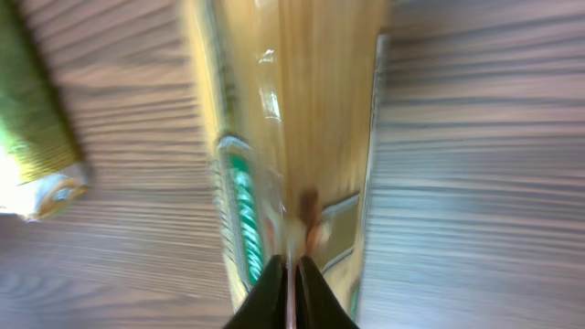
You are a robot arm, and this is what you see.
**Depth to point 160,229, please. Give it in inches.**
Approximately 7.4in.

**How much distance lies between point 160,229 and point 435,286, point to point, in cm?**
Approximately 16.3cm.

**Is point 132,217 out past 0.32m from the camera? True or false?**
False.

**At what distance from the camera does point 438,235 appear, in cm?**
Approximately 13.6cm.

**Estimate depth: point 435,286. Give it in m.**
Approximately 0.149m.

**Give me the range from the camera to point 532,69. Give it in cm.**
Approximately 10.1cm.

